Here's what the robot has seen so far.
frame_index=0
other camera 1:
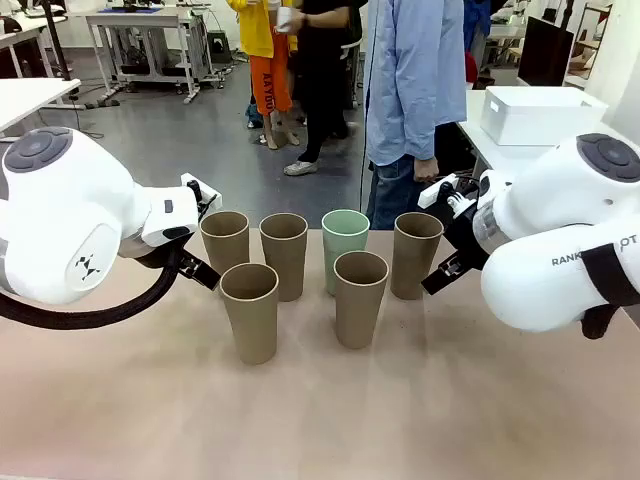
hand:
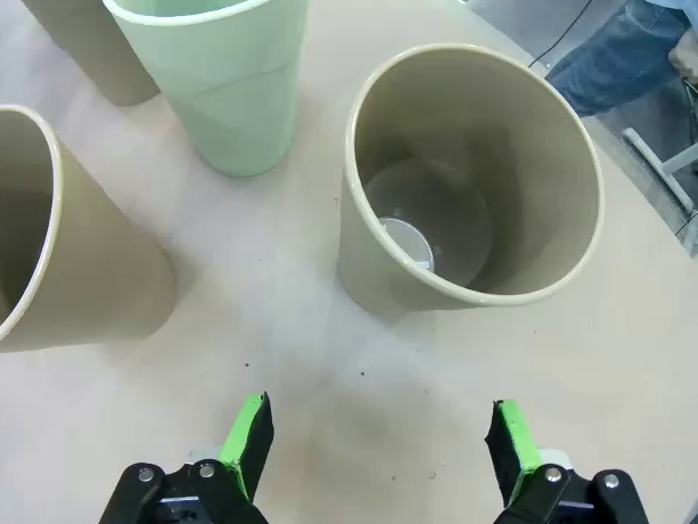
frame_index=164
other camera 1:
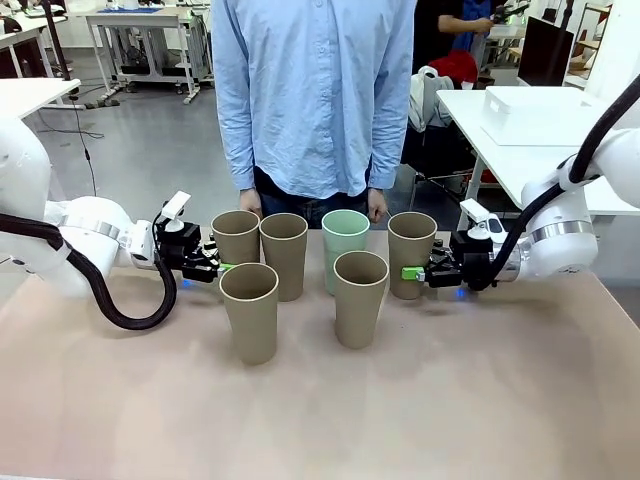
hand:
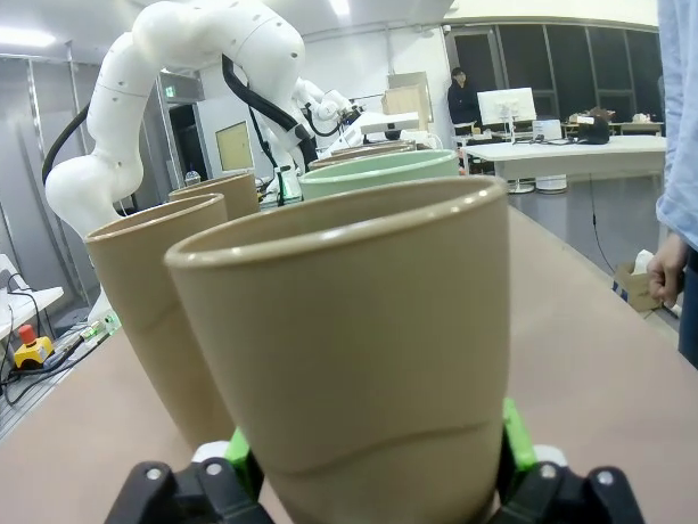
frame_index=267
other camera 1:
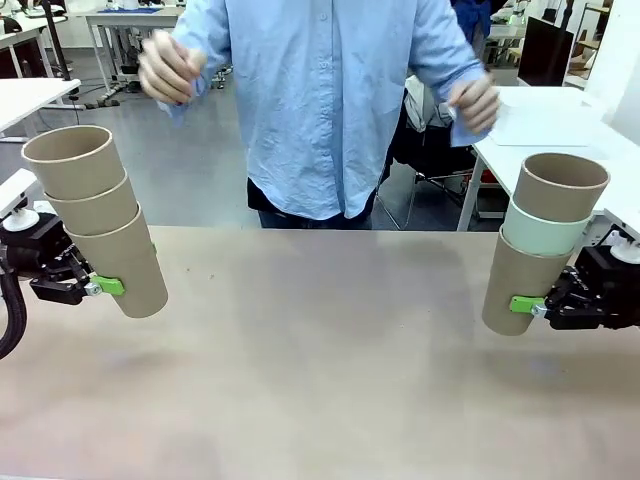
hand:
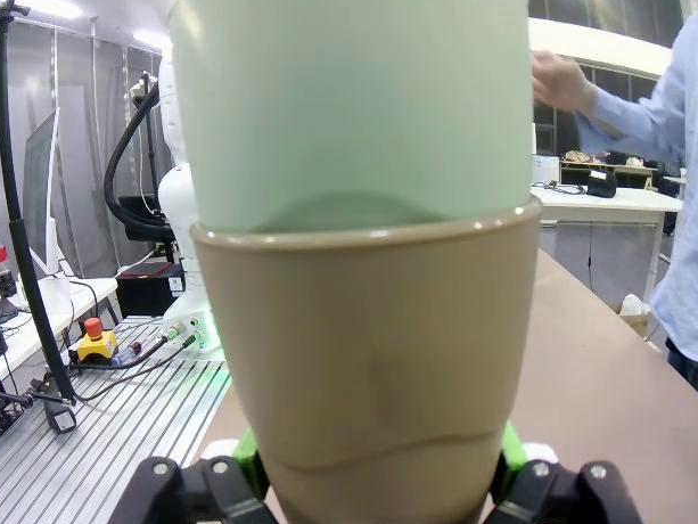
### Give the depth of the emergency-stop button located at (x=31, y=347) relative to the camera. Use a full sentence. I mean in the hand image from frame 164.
The distance between the lens and the emergency-stop button located at (x=31, y=347) is 70.5 cm.

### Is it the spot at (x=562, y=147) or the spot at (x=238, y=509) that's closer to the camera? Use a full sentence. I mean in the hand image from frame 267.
Of the spot at (x=562, y=147) and the spot at (x=238, y=509), the one in front from the camera's view is the spot at (x=238, y=509).

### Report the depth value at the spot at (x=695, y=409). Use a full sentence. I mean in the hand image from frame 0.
The picture puts the spot at (x=695, y=409) at a depth of 27.6 cm.

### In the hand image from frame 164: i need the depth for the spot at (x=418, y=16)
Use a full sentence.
The estimated depth of the spot at (x=418, y=16) from the camera is 488.5 cm.

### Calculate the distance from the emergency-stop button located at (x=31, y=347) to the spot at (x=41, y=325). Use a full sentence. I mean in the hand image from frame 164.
Measured in 3D, the distance from the emergency-stop button located at (x=31, y=347) to the spot at (x=41, y=325) is 19.8 cm.

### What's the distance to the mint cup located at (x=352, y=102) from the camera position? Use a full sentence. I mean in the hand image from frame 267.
The camera sees the mint cup located at (x=352, y=102) at a depth of 5.1 cm.

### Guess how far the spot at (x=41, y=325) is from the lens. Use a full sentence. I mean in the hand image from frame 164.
From the lens, the spot at (x=41, y=325) is about 86.7 cm away.

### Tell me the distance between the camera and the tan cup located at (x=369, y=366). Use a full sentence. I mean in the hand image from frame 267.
The z-distance from the camera to the tan cup located at (x=369, y=366) is 6.2 cm.

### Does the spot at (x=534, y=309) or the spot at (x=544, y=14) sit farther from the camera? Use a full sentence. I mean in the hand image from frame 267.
Comparing how far the spot at (x=534, y=309) and the spot at (x=544, y=14) are from the camera, the farther is the spot at (x=544, y=14).

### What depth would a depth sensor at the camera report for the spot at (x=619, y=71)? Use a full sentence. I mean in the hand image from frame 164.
Looking through the camera, the spot at (x=619, y=71) is about 489.5 cm away.

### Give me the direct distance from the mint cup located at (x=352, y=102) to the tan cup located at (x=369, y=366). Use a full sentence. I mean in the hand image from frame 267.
Taking depth into account, the mint cup located at (x=352, y=102) and the tan cup located at (x=369, y=366) are 3.9 cm apart.

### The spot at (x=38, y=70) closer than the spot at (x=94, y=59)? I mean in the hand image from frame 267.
yes

